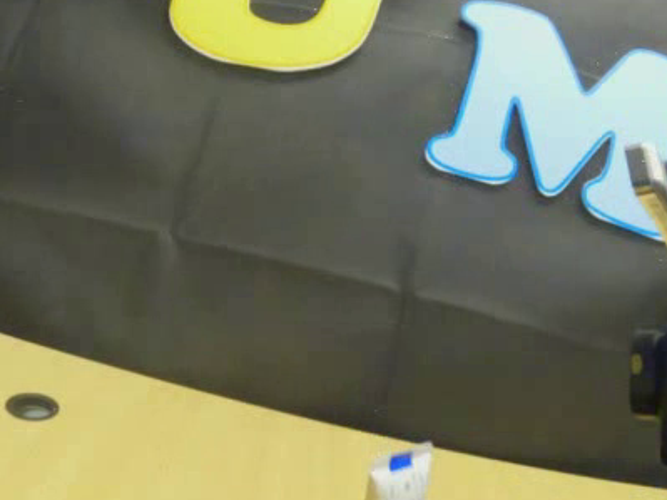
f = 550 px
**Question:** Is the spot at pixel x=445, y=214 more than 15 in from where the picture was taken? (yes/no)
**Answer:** yes

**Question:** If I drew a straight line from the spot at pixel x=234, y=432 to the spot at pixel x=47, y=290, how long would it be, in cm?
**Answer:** It comes to 40.5 cm.

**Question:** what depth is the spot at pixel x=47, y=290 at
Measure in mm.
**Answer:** 763 mm.

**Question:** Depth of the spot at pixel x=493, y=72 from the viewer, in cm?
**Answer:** Close to 78.4 cm.

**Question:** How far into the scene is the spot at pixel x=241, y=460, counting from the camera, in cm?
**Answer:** 57.1 cm, roughly.

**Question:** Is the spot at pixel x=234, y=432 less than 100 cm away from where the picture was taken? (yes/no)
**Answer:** yes

